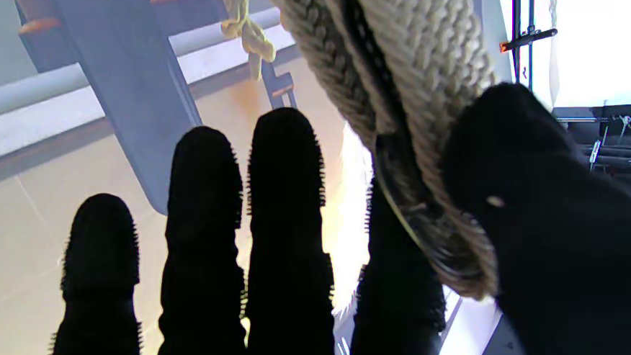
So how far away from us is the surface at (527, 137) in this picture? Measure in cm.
7.5 centimeters.
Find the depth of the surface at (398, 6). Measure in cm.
7.9 centimeters.
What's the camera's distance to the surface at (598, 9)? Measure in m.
3.530 meters.
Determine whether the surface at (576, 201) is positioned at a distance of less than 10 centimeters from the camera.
Yep.
